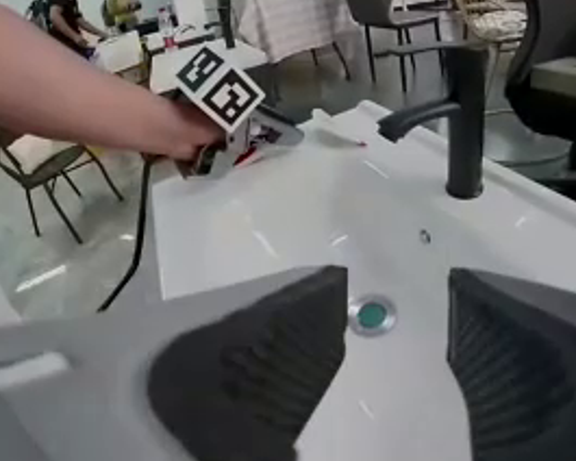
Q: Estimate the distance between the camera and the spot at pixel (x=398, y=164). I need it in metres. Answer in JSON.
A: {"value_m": 0.422}
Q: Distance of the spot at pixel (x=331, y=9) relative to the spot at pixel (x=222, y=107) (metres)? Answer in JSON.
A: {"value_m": 1.840}
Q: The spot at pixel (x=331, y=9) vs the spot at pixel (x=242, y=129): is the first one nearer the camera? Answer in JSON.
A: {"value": false}
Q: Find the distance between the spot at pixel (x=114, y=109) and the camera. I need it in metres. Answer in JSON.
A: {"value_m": 0.368}
